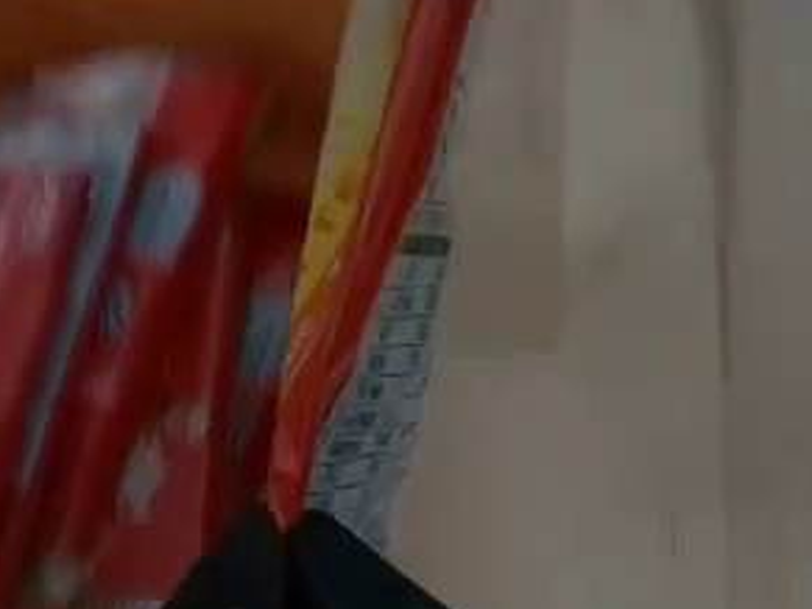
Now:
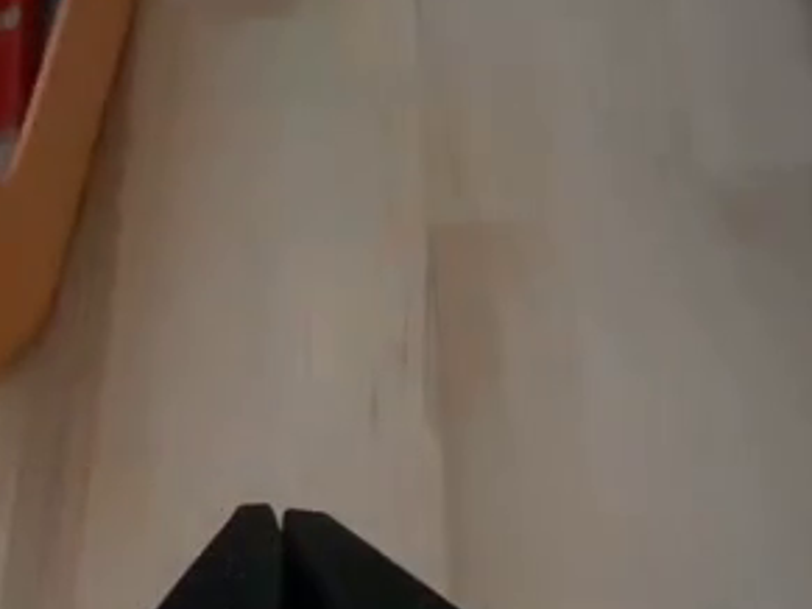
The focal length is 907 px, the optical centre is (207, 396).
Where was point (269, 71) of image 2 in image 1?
[508, 441]
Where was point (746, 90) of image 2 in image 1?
out of view
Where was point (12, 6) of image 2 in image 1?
[201, 398]
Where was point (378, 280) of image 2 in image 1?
out of view
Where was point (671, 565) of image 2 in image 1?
out of view
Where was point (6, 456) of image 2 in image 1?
out of view
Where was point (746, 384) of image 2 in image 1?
out of view
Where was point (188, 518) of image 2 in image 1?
out of view
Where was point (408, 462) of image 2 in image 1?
out of view
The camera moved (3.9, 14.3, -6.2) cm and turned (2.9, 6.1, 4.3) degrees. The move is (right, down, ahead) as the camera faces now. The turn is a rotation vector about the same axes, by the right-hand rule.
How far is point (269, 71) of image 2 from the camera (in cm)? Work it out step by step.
In image 1: (508, 441)
Lens distortion: small
With the camera's turn undone = (508, 441) rotated by (-2.9, -6.1, -4.3) degrees = (409, 467)
Parallax in y = 467 − 71 = 396 px
Pixels from centre = 467 − 396 = 71 px
Depth = (focal length × move down − pixels from centre × move ahead) ÷ parallax = (907 × 14.3 − 71 × (-6.2)) ÷ 396 = (12970.1 − (-440.2)) ÷ 396 = 13410.3 ÷ 396 = 33.9 cm
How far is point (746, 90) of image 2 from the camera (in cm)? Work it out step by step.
In image 1: out of view, so can't triangulate
Depth ≈ 30.3 cm
